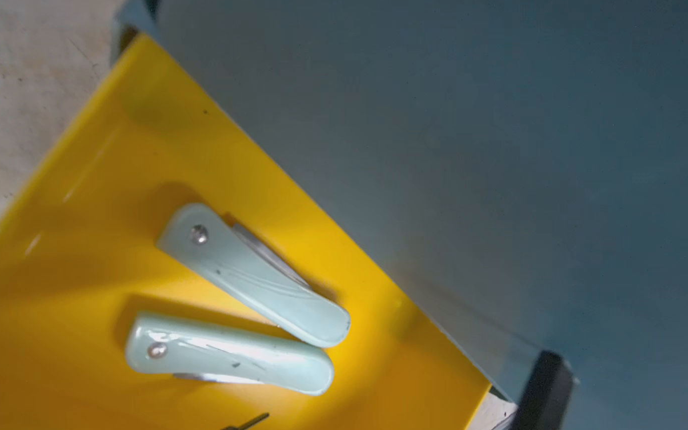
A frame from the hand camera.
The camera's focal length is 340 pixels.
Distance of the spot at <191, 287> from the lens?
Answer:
Roughly 14.5 centimetres.
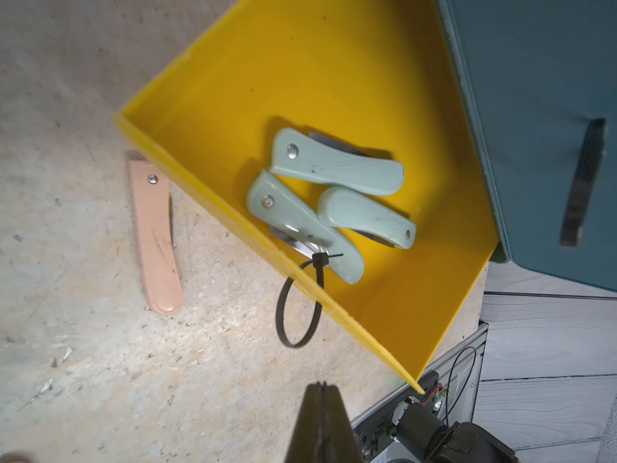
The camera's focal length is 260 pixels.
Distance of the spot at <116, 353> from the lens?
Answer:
Roughly 18.1 centimetres.
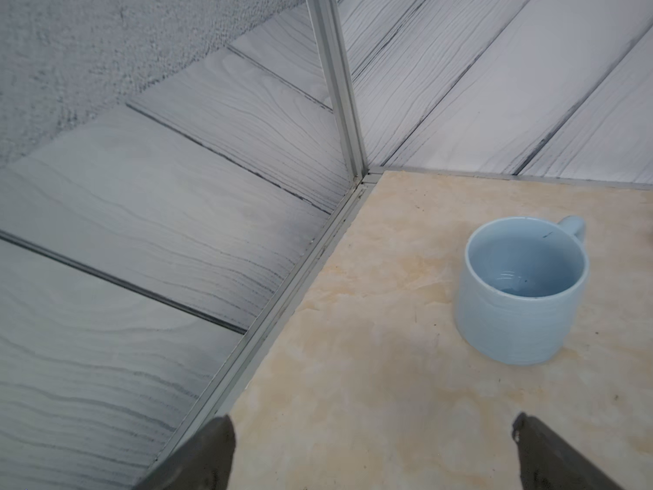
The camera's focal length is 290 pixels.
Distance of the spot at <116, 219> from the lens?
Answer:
Roughly 29.4 centimetres.
